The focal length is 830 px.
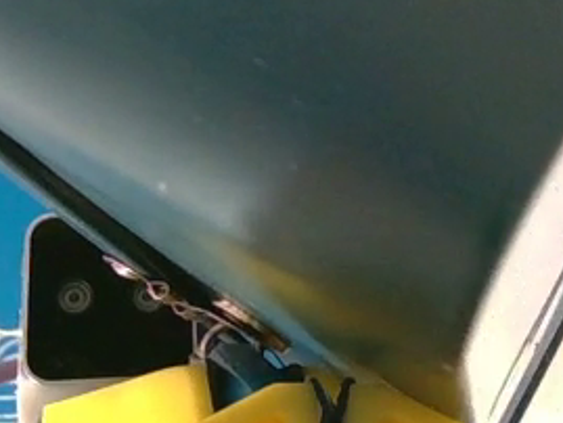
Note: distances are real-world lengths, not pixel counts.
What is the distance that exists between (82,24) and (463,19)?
30 mm

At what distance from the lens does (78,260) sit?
20.7 cm

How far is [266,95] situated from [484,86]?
0.052ft

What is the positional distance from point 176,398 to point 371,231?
7.4cm

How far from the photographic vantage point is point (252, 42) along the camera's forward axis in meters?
0.060

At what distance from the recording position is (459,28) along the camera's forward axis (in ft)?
0.194

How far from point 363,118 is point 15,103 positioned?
0.031 meters

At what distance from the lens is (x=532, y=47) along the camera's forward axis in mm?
59

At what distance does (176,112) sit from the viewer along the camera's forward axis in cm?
6.1

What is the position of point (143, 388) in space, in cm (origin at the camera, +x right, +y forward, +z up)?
(-2.1, 12.8, -2.6)

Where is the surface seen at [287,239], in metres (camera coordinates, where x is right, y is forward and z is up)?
(0.001, 0.061, -0.002)

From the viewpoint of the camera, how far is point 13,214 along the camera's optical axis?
72.8 cm

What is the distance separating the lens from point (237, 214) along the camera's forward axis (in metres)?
0.061

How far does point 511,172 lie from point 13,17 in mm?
41

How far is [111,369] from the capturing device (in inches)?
8.03

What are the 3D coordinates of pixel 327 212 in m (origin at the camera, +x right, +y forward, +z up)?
(0.003, 0.059, 0.000)

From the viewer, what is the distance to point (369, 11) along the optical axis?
0.060 meters
